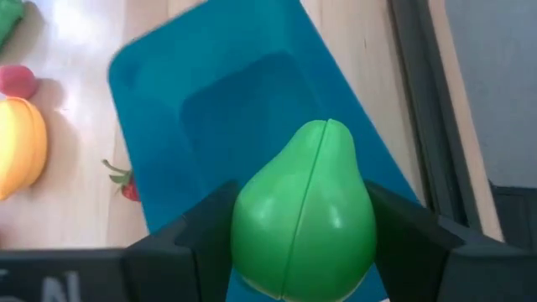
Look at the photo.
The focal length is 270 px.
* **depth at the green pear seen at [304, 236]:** 3.0 inches.
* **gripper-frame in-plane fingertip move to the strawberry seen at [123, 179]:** 5.0 inches to the left, 1.8 inches down.
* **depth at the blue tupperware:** 8.4 inches.
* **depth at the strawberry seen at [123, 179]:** 8.7 inches.
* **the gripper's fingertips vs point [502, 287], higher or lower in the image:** Higher.
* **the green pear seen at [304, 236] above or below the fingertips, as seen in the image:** Below.
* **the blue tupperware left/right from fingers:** 1.8 inches to the left.
